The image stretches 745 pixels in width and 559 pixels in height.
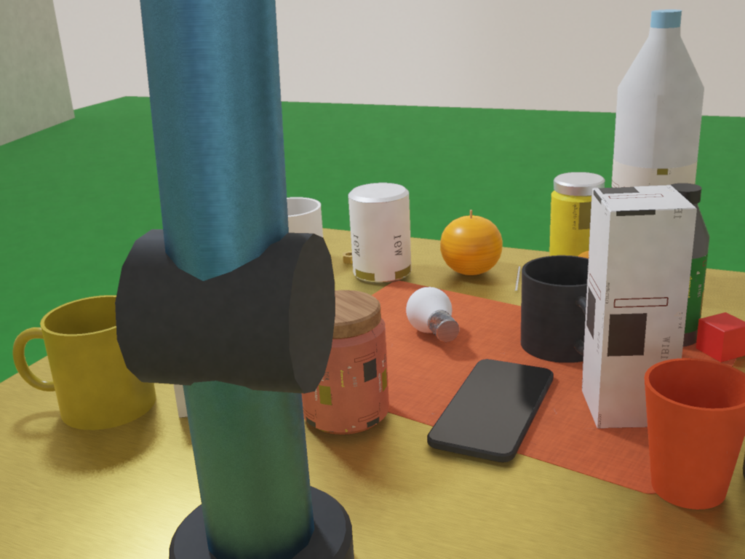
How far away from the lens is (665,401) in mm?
569

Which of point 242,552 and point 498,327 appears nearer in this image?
point 242,552

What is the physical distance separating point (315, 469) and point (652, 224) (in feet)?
1.075

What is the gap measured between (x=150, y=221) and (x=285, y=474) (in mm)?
3176

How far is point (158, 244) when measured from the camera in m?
0.465

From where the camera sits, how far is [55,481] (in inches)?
26.38

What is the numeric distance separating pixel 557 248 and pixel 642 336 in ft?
1.141

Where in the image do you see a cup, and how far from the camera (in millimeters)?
[694, 434], 566 millimeters

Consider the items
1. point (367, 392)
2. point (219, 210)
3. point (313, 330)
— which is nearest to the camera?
point (219, 210)

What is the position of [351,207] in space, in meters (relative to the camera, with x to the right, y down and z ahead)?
(-0.026, -0.087, 1.005)

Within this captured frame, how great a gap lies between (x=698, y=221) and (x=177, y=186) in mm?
546

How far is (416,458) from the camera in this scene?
2.210ft

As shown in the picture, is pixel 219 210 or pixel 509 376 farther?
pixel 509 376

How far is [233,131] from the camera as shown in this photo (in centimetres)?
42.4

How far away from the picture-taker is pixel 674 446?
1.901 feet

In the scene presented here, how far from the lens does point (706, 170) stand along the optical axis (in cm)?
382.0

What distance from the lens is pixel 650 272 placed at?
25.38 inches

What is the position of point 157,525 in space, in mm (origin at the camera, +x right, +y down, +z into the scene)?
(-160, 182, 612)

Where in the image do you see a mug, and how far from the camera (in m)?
(554, 308), 0.791 m
